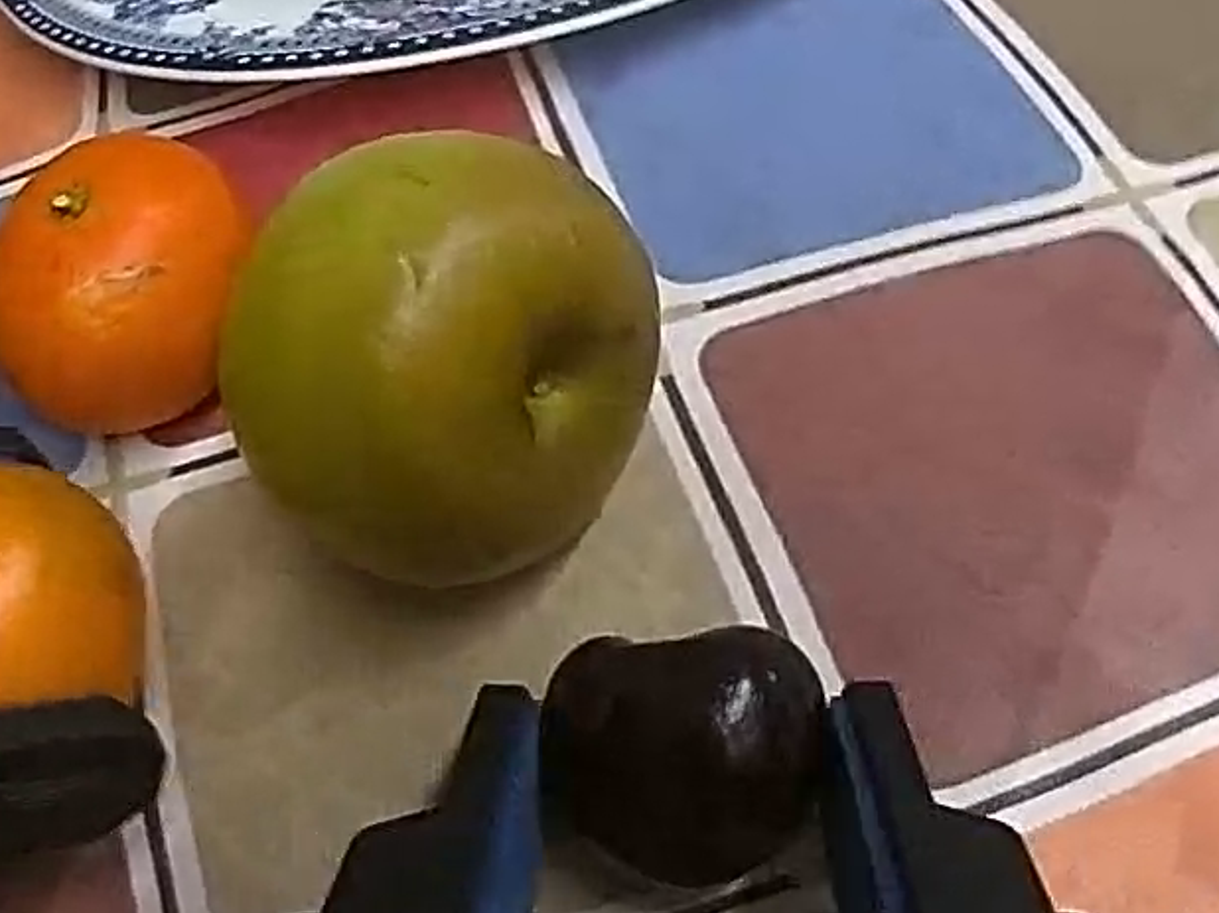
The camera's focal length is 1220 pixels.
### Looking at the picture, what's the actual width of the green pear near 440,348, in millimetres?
roughly 46 mm

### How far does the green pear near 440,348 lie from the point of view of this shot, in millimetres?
113 mm or so.

